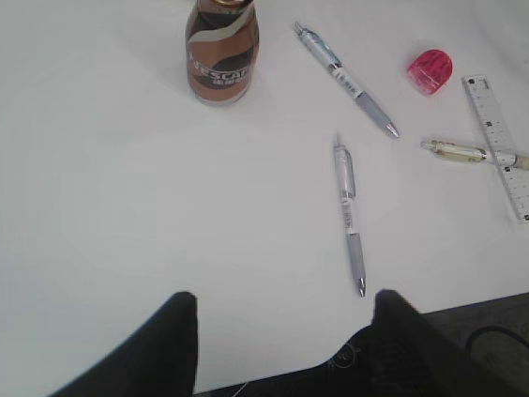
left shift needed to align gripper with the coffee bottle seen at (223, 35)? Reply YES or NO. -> YES
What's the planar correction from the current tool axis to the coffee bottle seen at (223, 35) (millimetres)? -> It's 42 millimetres to the left and 66 millimetres up.
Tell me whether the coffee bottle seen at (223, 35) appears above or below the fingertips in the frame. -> In the frame, the coffee bottle seen at (223, 35) is above the fingertips.
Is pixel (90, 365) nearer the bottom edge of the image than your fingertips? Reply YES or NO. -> YES.
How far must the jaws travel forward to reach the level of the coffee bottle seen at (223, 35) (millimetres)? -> 241 millimetres from the fingertips.
